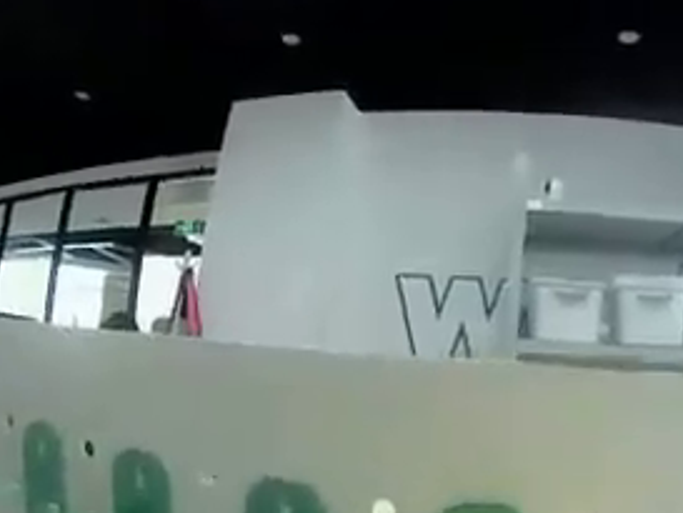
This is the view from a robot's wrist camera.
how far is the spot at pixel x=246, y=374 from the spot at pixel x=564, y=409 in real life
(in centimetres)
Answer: 8
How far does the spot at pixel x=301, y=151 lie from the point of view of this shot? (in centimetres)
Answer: 295
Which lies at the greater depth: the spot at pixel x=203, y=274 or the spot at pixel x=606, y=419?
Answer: spot at pixel x=203, y=274
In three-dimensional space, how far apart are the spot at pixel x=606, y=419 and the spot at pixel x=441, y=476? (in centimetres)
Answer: 4
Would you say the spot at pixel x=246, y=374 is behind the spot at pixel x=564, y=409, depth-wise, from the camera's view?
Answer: yes
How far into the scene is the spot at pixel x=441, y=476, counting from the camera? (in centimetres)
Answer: 12
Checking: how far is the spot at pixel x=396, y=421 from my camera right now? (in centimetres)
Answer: 12
